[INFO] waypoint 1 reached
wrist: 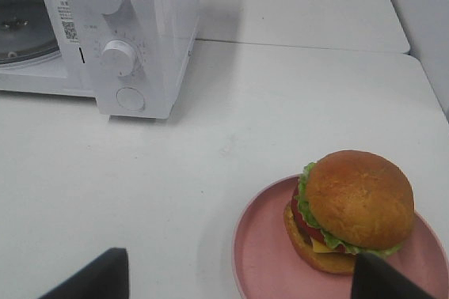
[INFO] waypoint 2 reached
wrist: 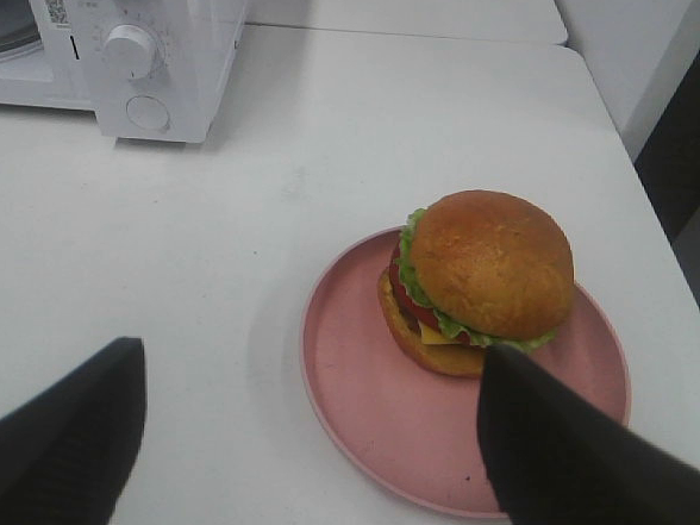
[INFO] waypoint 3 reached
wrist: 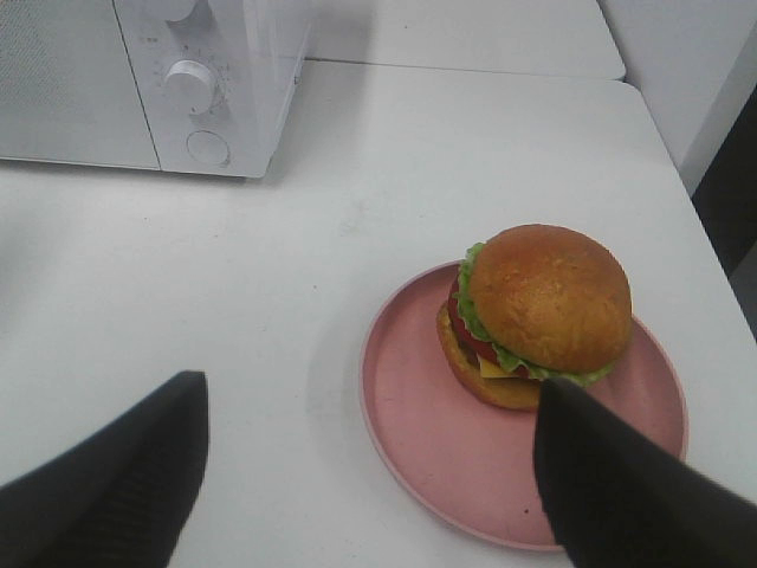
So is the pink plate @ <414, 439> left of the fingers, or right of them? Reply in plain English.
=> Confirmed: right.
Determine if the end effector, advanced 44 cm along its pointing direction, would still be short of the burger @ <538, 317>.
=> No.
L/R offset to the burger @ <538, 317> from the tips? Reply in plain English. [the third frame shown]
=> 9.5 cm to the right.
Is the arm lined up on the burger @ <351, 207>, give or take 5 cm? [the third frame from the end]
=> No.
